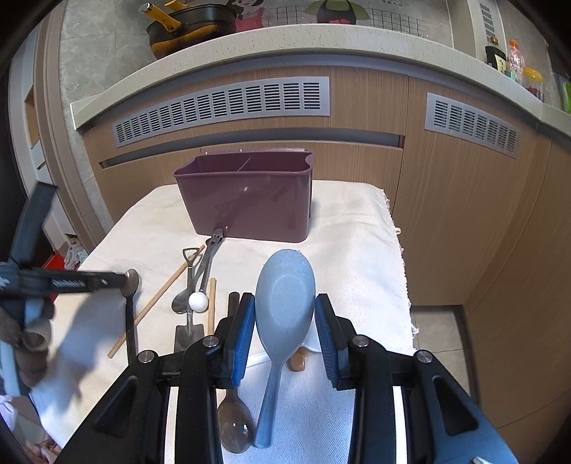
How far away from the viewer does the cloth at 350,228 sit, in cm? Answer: 30.0 cm
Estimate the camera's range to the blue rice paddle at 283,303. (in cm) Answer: 11.1 cm
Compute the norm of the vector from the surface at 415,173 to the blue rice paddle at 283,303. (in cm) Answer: 42.9 cm
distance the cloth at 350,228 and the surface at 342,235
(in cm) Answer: 1.9 cm
